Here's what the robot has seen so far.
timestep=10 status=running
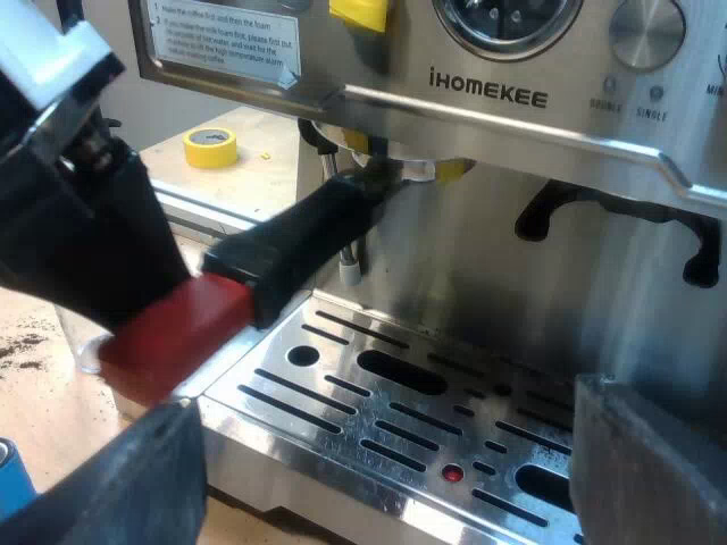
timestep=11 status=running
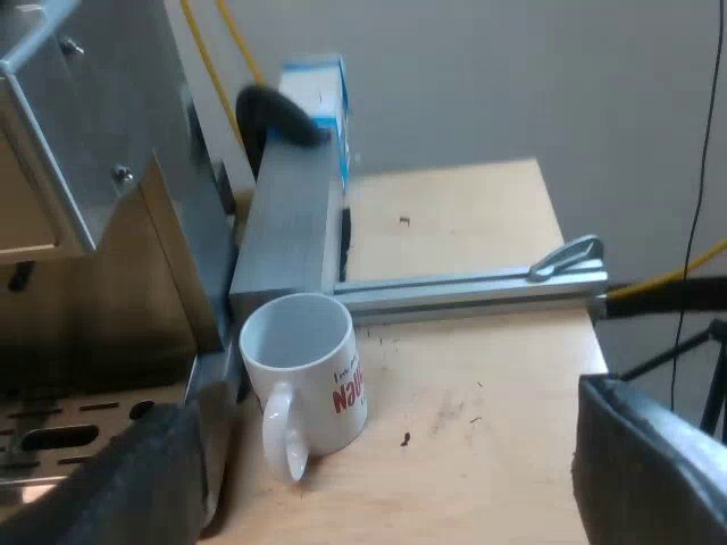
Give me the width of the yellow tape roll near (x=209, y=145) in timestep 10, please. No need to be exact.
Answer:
approximately 5 cm
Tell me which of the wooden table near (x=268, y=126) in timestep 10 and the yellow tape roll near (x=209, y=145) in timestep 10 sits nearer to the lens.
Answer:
the yellow tape roll
